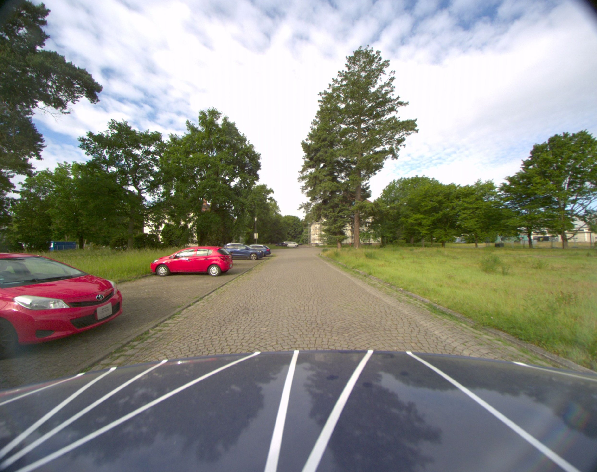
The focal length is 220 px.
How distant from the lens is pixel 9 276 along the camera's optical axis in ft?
14.3

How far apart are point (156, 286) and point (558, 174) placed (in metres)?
34.8

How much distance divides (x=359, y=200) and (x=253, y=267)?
22245mm

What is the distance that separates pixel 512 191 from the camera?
84.3ft

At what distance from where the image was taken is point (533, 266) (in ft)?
40.2

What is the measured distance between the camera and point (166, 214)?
91.6ft

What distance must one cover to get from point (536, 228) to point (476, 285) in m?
24.8

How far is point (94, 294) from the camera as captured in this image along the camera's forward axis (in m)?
4.09

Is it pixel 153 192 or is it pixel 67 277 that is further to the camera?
pixel 153 192

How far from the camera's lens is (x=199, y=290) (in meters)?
8.15

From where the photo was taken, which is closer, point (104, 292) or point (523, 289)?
point (104, 292)

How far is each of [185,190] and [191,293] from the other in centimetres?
3817

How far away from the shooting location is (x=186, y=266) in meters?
10.5

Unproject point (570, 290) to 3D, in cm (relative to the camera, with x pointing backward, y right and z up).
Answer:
(-705, 872, -174)

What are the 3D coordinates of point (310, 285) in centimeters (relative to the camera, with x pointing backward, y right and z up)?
(-847, 44, -191)

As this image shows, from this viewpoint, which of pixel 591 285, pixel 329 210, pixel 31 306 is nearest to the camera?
pixel 31 306

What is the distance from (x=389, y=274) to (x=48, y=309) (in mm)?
9984

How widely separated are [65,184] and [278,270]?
47473mm

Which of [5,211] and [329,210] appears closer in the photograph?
[329,210]

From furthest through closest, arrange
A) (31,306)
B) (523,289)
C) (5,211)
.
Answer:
1. (5,211)
2. (523,289)
3. (31,306)

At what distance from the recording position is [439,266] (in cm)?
1302

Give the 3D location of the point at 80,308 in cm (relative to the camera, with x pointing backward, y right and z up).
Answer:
(-361, -365, -122)

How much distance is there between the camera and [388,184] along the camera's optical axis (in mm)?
58159
